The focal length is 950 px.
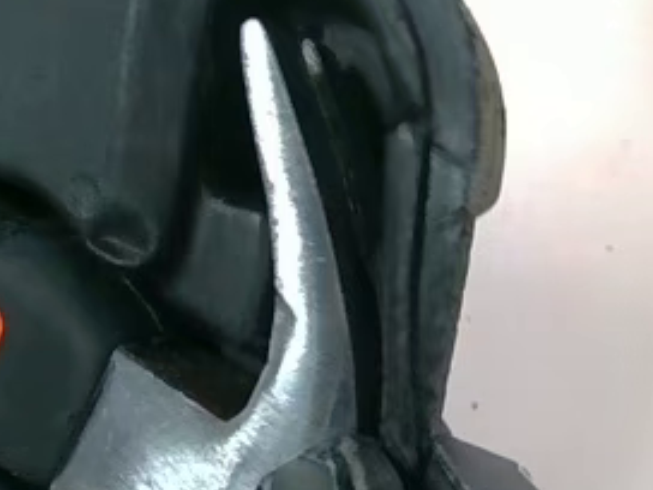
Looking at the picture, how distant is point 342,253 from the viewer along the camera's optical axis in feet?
0.32

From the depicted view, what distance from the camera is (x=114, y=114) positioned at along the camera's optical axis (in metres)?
0.11

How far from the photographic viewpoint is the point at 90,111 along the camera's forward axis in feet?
0.37

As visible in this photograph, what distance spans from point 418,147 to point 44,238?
51 millimetres

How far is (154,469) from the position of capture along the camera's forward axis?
0.11m

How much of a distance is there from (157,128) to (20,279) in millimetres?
25

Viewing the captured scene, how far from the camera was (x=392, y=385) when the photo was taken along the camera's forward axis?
92 mm

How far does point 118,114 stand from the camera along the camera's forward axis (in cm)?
11.3

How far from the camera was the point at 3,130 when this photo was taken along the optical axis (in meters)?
0.12

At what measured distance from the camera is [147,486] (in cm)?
10.7

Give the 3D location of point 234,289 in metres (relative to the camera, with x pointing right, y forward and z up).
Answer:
(-0.011, 0.114, -0.006)

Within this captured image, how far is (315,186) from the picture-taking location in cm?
9.9

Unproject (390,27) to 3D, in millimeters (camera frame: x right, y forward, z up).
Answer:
(6, 94, 20)

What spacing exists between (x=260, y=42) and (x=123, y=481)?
52 mm

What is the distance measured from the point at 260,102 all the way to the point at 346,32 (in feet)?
0.04

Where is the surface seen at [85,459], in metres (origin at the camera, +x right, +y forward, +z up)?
(-0.029, 0.112, -0.026)
